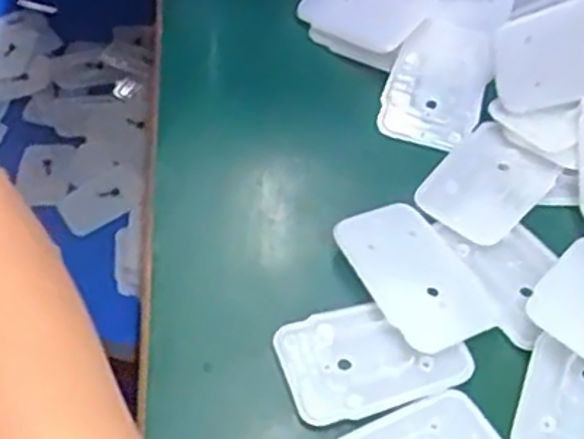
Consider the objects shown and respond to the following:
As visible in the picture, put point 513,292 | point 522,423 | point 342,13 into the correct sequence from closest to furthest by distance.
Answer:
point 522,423 < point 513,292 < point 342,13

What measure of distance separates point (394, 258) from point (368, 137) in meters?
0.087

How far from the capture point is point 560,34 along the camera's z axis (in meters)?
0.391

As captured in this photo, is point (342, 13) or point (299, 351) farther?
point (342, 13)

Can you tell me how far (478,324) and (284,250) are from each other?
0.507 feet

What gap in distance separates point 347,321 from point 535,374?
0.073 metres

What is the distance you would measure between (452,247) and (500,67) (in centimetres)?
10.0

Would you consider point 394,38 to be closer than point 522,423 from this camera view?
No

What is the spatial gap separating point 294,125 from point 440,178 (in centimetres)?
8.8

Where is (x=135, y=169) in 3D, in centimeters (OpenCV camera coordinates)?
(-13.5, -4.3, 75.5)

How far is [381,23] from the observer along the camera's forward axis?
43.0 cm

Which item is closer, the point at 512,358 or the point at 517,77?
the point at 512,358

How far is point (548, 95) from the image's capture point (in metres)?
0.400

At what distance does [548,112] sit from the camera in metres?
0.398

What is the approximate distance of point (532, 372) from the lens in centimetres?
32.5

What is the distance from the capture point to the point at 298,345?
0.330 m

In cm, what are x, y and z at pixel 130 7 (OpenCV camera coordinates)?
(-15.4, -20.1, 82.8)

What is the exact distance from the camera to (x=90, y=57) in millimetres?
823

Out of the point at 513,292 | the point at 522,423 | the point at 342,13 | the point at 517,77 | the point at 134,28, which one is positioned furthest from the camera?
the point at 134,28

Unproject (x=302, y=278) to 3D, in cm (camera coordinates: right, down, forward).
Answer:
(0.6, 3.1, 46.3)

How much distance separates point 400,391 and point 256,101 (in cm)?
18.5

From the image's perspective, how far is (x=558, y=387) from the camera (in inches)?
12.58

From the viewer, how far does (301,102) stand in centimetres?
42.9
